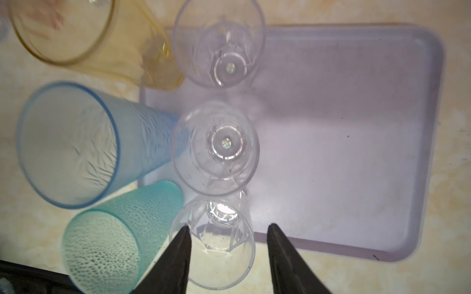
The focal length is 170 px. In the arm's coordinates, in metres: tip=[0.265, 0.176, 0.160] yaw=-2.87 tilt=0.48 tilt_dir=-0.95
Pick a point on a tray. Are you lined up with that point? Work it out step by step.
Tray: pixel (339, 100)
Where the gripper would land: (244, 175)
Gap right in the image ≈ 0.122 m
Gap up in the image ≈ 0.095 m
Image right, in the arm's axes = (cos(yaw), sin(yaw)) = (cos(-2.87), sin(-2.87)) = (-0.963, -0.268)
Image up, in the arm's axes = (-sin(yaw), cos(yaw)) = (0.268, -0.963)
Move = gap right × image right + gap up × image up = 0.122 × (-0.963, -0.268) + 0.095 × (0.268, -0.963) = (-0.092, -0.124) m
Goal = tip + move = (0.265, 0.176) + (-0.092, -0.124) = (0.173, 0.052) m
Length of the move = √((-0.092)² + (-0.124)²) = 0.154 m
Lined up (within 0.02 m)? 0.154 ≥ 0.02, so no
